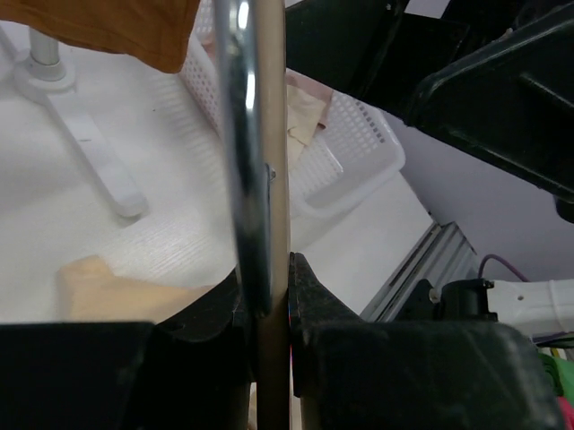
Question: Order the spot at column 489, row 265 and the spot at column 0, row 276 by distance to the camera: which is closest?
Answer: The spot at column 0, row 276.

Question: Along the viewing direction, how far away is the spot at column 58, row 336? Roughly is fine. Say it as you would aloud.
Answer: Three centimetres.

Question: What distance separates the spot at column 143, row 184 from the camera? Roughly is fine. Say it as you would aloud.
Answer: Forty-one centimetres.

Question: Work out how far the spot at column 433, row 53 is from the camera's viewpoint. Roughly is fine. Say it as you would aloud.
Answer: Seventeen centimetres.

Question: Please tell me the depth of the spot at column 139, row 128 as seen from the camera. Roughly is fine. Say it as you would aloud.
Answer: Forty-four centimetres.

